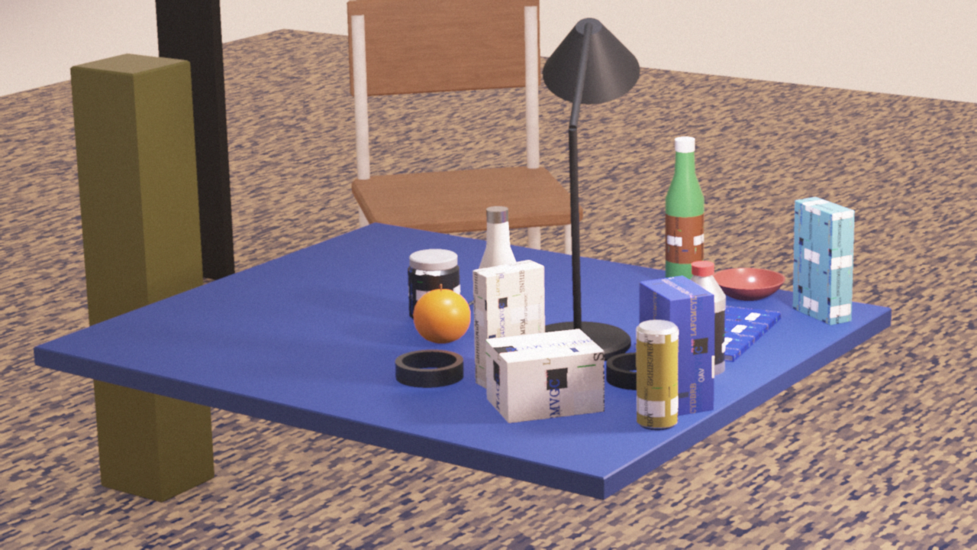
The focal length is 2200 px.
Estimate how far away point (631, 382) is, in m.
2.965
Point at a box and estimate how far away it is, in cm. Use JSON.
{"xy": [545, 376], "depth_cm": 285.0}
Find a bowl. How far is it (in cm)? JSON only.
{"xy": [749, 283], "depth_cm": 340.9}
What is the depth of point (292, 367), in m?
3.091
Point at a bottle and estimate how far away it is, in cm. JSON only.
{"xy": [684, 215], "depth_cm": 338.5}
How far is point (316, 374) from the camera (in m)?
3.057
